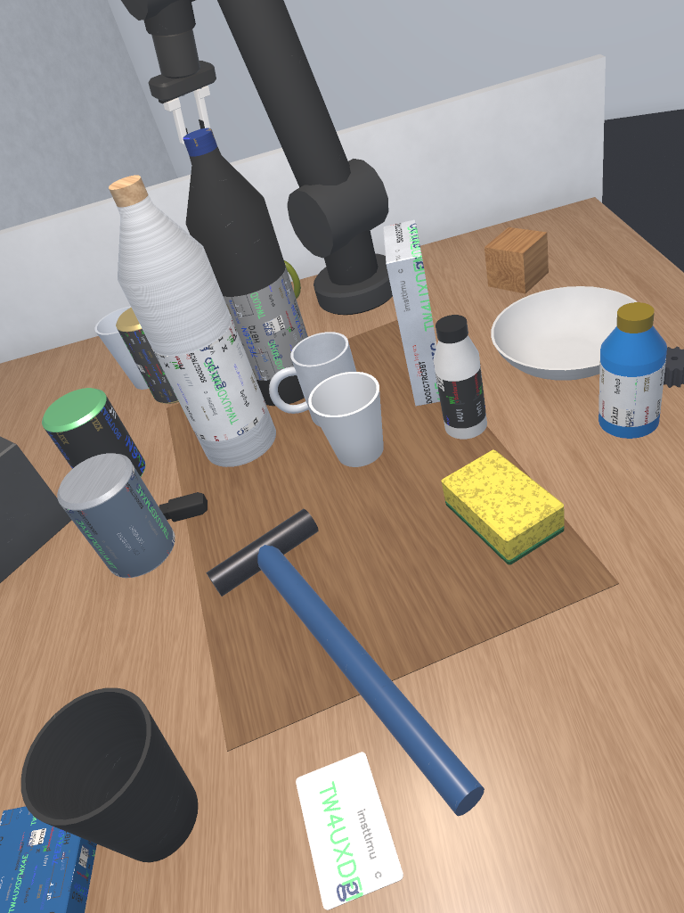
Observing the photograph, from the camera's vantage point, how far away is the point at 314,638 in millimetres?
560

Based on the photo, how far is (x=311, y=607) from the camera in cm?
55.3

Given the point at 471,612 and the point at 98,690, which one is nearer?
the point at 98,690

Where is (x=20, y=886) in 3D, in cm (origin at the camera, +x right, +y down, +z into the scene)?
(-21.6, 28.9, 44.4)

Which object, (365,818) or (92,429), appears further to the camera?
(92,429)

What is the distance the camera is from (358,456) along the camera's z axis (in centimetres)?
69.2

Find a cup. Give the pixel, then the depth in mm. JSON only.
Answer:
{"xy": [98, 769], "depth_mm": 465}

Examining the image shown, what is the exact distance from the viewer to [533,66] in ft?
10.83

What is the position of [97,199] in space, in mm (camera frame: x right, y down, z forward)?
(-1368, -1438, 3690)

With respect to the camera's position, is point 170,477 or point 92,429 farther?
point 170,477

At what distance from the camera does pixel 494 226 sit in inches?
41.08

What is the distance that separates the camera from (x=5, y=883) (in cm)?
44.8

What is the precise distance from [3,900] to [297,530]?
34.7 centimetres

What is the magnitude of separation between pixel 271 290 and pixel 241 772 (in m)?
0.48

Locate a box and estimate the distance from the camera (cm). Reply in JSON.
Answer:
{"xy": [412, 308], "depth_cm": 67.3}

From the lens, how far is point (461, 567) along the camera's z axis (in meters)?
0.58

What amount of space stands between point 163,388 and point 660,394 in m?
0.59

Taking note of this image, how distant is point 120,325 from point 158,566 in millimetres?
321

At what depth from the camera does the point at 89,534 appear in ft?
2.03
